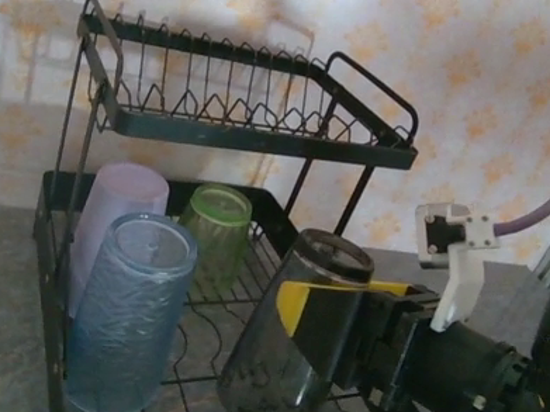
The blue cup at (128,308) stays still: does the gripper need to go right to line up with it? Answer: No
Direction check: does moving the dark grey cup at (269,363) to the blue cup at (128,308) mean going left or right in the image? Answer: Left
